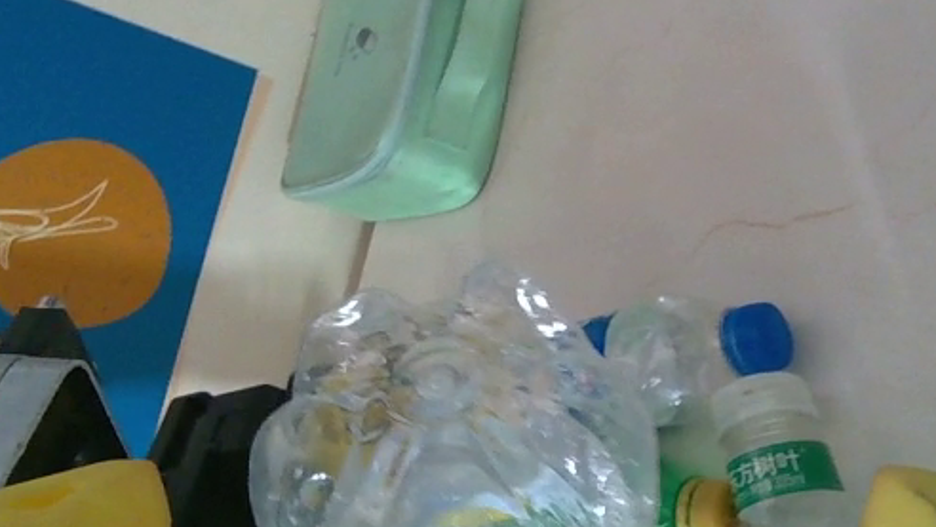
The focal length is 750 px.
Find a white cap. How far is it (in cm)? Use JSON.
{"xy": [771, 392], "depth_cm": 29.0}
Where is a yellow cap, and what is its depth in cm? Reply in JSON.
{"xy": [708, 522], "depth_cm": 29.3}
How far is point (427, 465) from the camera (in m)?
0.119
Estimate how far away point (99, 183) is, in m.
0.636
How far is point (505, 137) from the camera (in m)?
0.566
